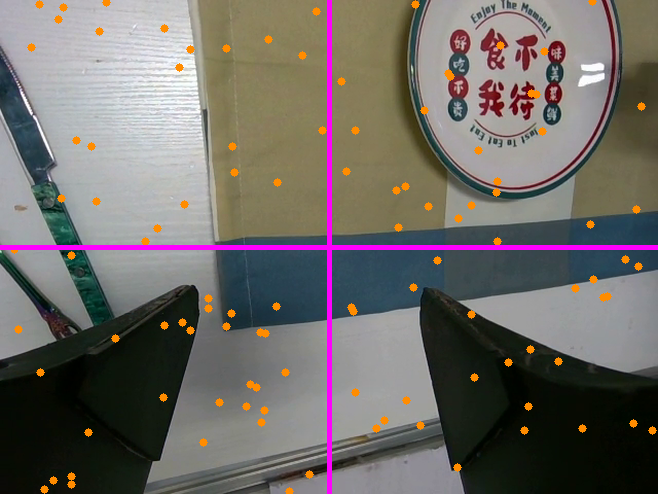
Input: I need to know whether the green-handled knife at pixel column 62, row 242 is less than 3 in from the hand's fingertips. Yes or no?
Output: no
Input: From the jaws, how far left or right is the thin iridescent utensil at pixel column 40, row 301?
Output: left 6.8 in
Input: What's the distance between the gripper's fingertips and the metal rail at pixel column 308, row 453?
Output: 9.4 in
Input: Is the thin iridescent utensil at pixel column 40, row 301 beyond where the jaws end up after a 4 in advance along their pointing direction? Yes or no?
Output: no
